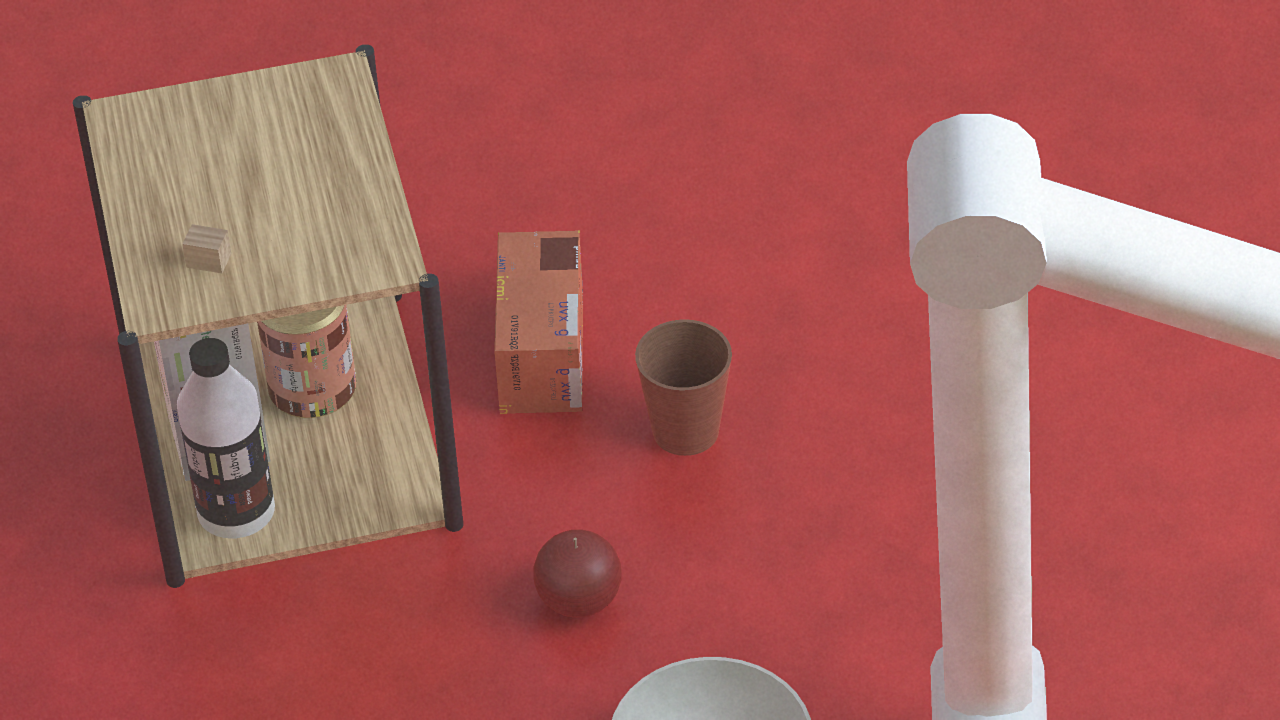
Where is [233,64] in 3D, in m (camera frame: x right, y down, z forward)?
(-0.374, -0.272, 3.222)

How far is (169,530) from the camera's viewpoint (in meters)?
2.75

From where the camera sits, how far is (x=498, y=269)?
9.590ft

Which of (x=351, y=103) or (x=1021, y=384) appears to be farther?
(x=351, y=103)

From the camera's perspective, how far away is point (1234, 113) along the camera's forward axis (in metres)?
3.14

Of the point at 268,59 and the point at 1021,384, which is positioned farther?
the point at 268,59

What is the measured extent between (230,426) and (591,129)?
0.57 meters

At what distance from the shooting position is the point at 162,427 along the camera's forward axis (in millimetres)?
2906

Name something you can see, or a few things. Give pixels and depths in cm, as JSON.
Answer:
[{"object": "block", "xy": [206, 248], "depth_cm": 262.3}, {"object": "box", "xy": [539, 322], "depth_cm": 288.0}]

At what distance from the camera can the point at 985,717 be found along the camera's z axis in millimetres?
2521

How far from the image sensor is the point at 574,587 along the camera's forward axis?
2.72m

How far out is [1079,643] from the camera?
2735mm

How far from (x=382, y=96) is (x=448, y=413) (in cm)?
54.3

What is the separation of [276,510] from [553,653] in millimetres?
270

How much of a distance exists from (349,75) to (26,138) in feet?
1.63

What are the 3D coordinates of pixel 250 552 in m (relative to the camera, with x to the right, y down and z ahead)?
(-0.313, 0.155, 2.811)

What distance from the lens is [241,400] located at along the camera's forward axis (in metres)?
2.73

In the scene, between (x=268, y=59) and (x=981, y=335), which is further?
(x=268, y=59)
